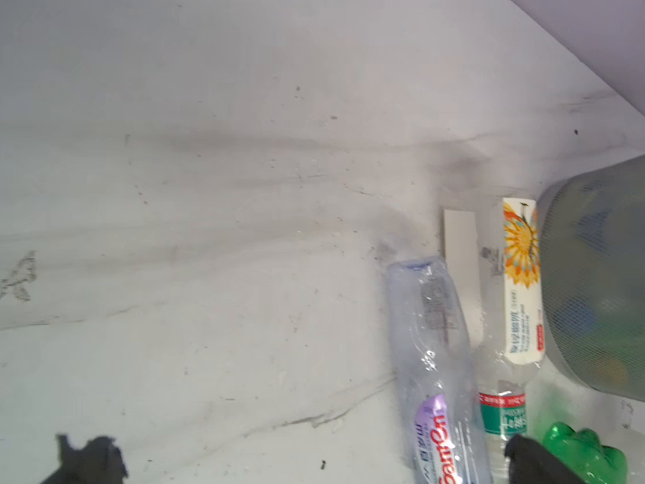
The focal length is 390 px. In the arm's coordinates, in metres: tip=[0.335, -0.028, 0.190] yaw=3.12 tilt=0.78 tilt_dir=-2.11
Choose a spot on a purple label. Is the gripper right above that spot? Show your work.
Purple label: at (433, 431)
Where the gripper would land: (203, 373)
Offset right in the image ≈ 0.147 m
Offset up in the image ≈ -0.040 m
Image right, in the arm's axes = (cos(yaw), sin(yaw)) = (cos(3.12), sin(3.12)) = (-1.000, 0.022)
Image up, in the arm's axes = (-sin(yaw), cos(yaw)) = (-0.022, -1.000)
Move = offset right * image right + offset up * image up = 0.147 * (-1.000, 0.022) + (-0.040) * (-0.022, -1.000) = (-0.146, 0.043) m
Goal = tip + move = (0.335, -0.028) + (-0.146, 0.043) = (0.189, 0.015) m
Distance to move = sqrt((-0.146)^2 + 0.043^2) = 0.152 m
Lined up (within 0.02 m)? 0.152 >= 0.02, so no
